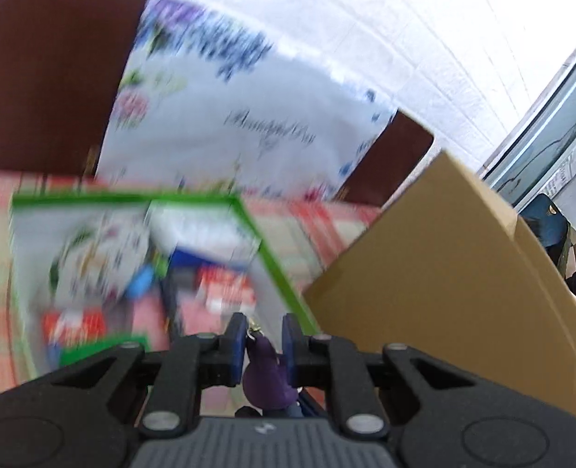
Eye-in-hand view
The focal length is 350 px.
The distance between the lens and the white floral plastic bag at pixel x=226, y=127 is 0.455 m.
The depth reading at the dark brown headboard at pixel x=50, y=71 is 0.273 m.
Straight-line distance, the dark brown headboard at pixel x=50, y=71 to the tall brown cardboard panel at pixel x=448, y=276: 0.452 m.
